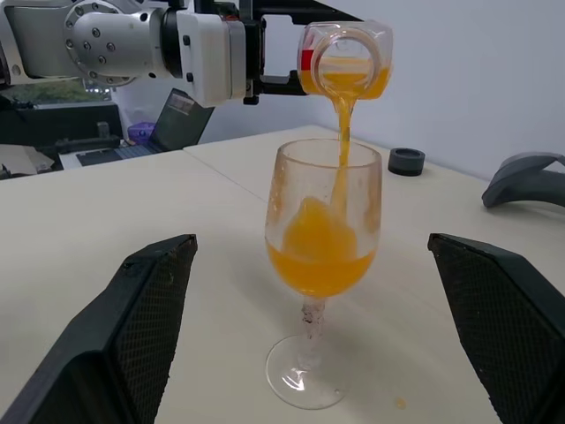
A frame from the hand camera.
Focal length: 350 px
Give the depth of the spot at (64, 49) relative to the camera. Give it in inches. ~9.9 in
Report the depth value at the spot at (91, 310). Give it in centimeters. ~6.3 cm
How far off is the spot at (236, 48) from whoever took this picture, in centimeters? ~21.1 cm
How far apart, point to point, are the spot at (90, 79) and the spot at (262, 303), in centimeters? ~23.9 cm
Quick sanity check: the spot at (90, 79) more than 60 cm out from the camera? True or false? false
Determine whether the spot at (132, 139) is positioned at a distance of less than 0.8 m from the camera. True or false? false
